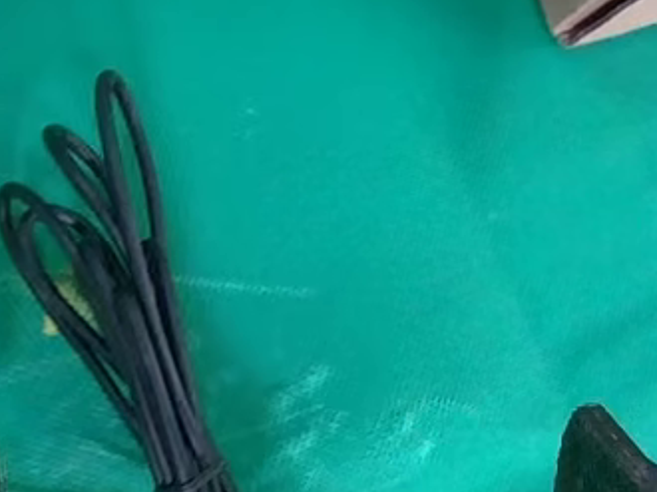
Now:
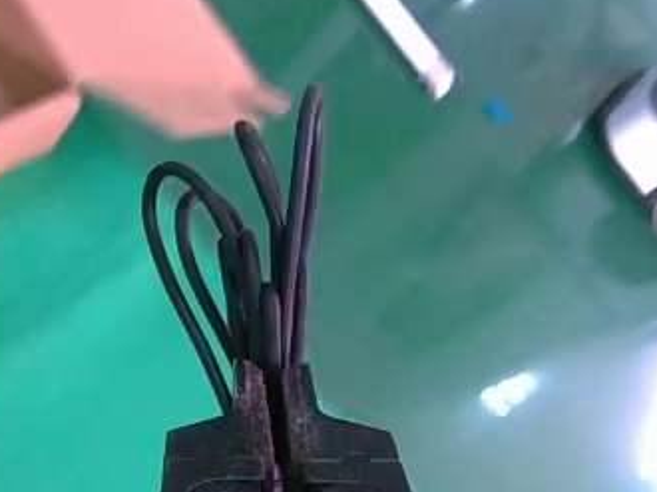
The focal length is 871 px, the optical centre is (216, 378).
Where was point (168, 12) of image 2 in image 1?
out of view
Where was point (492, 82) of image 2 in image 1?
out of view
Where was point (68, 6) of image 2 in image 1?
out of view
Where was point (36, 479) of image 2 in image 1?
out of view
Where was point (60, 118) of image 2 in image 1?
out of view
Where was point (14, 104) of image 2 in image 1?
out of view
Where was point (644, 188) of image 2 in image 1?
out of view
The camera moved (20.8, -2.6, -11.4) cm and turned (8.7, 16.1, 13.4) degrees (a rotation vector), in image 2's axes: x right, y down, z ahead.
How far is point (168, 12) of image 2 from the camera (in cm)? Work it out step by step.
Same point in image 1: out of view, so can't triangulate
Estimated depth ≈ 52.7 cm
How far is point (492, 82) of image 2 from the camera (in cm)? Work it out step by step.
Same point in image 1: out of view, so can't triangulate
Estimated depth ≈ 177.7 cm
